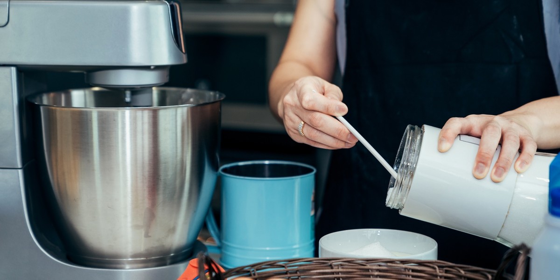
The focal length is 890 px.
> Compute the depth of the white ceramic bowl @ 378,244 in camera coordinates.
99.1 cm
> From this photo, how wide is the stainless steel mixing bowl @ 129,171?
21.1 cm
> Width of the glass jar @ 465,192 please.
9.6 cm
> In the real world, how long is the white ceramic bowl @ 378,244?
13.1 cm
